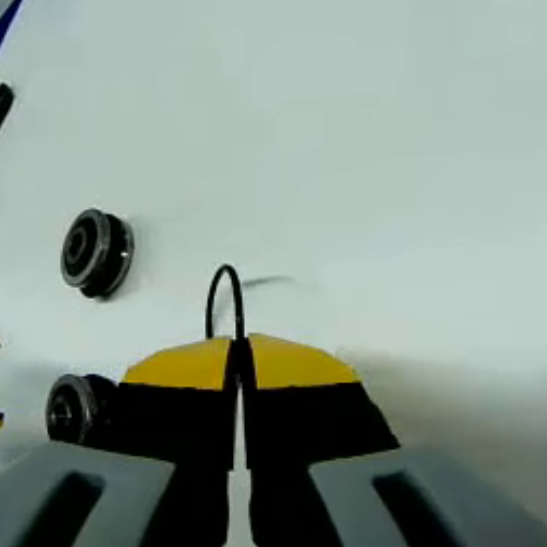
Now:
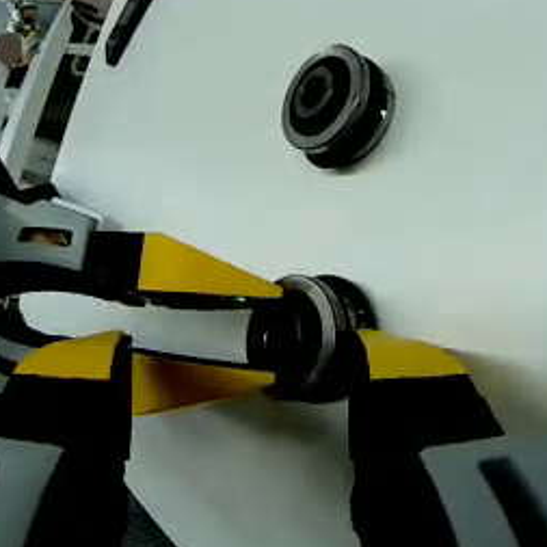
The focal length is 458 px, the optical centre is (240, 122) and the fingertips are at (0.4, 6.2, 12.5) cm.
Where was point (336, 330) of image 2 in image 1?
[91, 413]
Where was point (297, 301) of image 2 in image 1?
[67, 392]
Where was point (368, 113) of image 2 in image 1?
[109, 259]
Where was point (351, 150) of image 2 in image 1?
[104, 285]
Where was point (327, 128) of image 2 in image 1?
[83, 271]
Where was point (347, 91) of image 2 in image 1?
[94, 244]
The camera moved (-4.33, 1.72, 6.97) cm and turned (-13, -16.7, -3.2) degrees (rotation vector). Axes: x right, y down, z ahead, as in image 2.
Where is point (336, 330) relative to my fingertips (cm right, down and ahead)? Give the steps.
In image 1: (91, 413)
Lens distortion: too large to triangulate
Depth ≈ 11.9 cm
Right of the camera ≈ 2.7 cm
Down from the camera ≈ 5.9 cm
Offset = (right, down, depth) − fingertips = (2.7, 5.9, 11.9) − (0.4, 6.2, 12.5) = (2.3, -0.3, -0.6) cm
If I closed now, would that point be between the fingertips? maybe
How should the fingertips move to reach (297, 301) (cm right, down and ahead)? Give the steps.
In image 1: (67, 392)
Lens distortion: too large to triangulate
Depth ≈ 13.1 cm
Right of the camera ≈ 1.7 cm
Down from the camera ≈ 5.4 cm
Offset = (right, down, depth) − fingertips = (1.7, 5.4, 13.1) − (0.4, 6.2, 12.5) = (1.3, -0.8, 0.6) cm
If I closed now, would that point be between the fingertips? maybe
